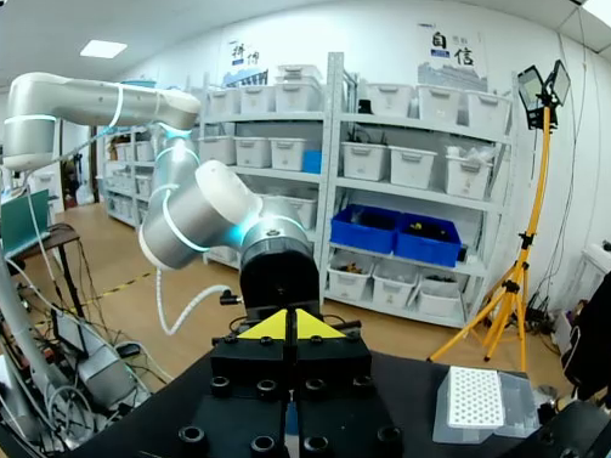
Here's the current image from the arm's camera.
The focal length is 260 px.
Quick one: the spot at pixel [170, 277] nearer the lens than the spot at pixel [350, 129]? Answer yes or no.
no
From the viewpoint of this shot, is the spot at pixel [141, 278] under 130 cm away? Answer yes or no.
no
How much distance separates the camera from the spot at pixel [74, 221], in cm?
307 cm
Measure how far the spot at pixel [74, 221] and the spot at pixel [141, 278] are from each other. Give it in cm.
279 cm
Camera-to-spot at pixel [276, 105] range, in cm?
173 cm
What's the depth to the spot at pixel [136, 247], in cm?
251 cm
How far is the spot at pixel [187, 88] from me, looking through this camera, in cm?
189 cm
